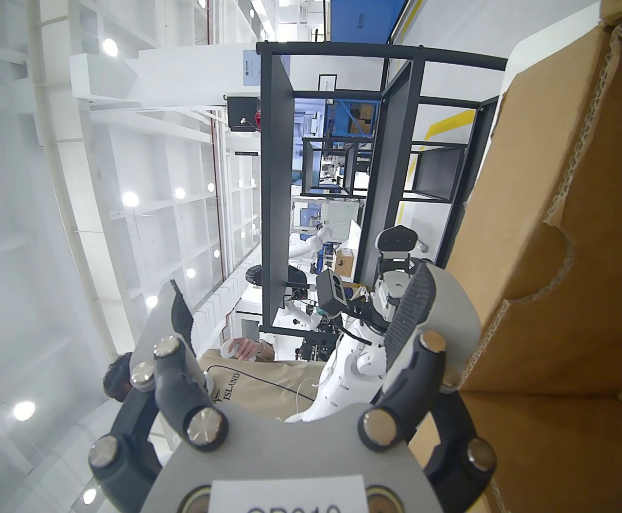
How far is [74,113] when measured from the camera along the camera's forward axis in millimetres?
2698

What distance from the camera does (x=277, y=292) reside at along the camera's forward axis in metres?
0.815

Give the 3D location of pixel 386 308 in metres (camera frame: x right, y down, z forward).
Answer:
(0.119, 0.072, 0.347)

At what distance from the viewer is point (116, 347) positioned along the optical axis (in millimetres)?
3826

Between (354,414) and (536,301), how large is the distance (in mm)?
156

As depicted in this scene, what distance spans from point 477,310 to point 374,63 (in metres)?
3.948

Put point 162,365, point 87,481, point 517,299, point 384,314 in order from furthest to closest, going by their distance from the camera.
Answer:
point 87,481 > point 384,314 > point 517,299 > point 162,365

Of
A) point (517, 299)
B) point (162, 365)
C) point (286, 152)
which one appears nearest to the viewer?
point (162, 365)

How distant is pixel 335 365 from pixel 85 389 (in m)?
4.849

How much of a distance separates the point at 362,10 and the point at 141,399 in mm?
3730

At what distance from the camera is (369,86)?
10.124 ft

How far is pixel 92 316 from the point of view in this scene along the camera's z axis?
3.538 m

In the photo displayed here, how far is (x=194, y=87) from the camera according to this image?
10.253ft

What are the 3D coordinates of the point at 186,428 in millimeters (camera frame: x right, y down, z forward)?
(-30, 42, 60)

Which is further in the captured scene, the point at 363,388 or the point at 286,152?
the point at 286,152

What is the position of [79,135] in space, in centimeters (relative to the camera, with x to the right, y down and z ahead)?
(-284.6, -160.0, 279.3)

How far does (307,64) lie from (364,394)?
12.843 feet

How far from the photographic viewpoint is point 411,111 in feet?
1.733

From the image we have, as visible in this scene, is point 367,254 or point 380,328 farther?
point 367,254

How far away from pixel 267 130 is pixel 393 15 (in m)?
3.158

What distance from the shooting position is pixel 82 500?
9.369 ft

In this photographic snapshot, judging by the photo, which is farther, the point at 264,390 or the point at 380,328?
the point at 264,390

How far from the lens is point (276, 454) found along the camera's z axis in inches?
2.15
